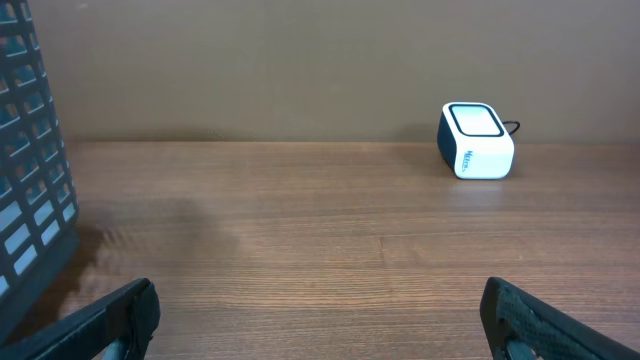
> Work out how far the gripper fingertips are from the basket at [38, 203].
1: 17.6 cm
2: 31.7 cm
2
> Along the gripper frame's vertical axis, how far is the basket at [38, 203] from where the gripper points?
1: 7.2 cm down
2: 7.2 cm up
1
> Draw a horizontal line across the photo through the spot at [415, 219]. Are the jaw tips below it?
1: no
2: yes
2
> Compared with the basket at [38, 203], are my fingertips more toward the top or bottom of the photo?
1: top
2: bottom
2
